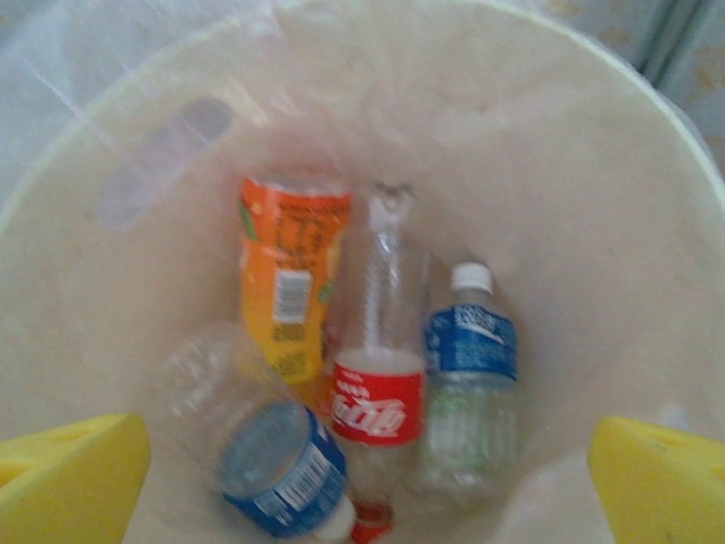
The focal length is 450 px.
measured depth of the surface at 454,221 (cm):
29.5
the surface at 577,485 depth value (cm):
18.1
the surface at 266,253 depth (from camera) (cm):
24.7
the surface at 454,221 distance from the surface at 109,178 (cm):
20.0
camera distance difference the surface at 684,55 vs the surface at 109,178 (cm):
26.2
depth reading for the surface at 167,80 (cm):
20.2
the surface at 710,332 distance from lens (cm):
12.1
